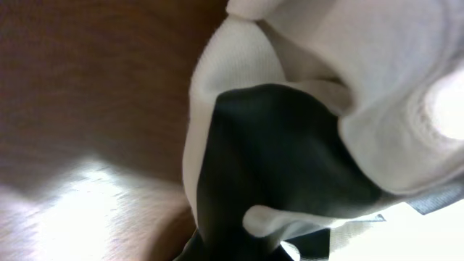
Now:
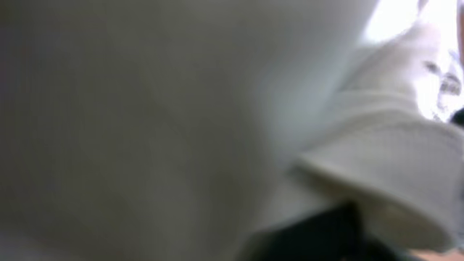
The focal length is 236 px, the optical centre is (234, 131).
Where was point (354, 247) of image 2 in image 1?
on the gripper
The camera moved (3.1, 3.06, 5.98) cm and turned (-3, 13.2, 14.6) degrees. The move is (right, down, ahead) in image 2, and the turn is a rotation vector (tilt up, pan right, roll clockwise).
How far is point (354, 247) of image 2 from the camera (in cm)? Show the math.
In image 1: it moves with the camera, so can't triangulate
Estimated depth ≈ 6.1 cm
